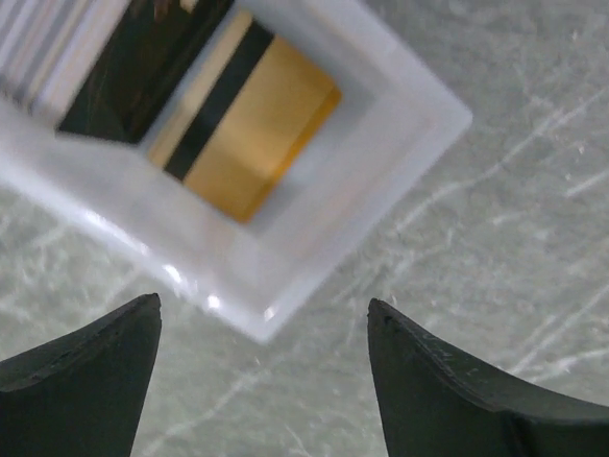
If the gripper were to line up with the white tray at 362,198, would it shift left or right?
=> My answer: right.
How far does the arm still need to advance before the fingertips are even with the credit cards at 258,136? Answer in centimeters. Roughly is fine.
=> Roughly 10 cm ahead of the tips.
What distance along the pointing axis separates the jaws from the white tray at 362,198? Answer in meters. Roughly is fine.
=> 0.05 m along the approach axis.
